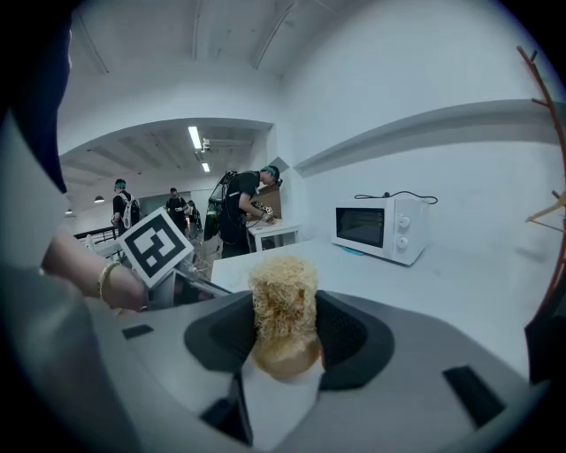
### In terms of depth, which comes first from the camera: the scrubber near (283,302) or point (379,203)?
scrubber near (283,302)

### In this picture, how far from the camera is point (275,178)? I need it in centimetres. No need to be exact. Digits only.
153

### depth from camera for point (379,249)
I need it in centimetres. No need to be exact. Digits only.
48

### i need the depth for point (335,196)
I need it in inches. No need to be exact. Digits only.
50

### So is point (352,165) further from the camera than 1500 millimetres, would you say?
no

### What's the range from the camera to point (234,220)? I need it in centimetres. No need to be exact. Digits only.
139

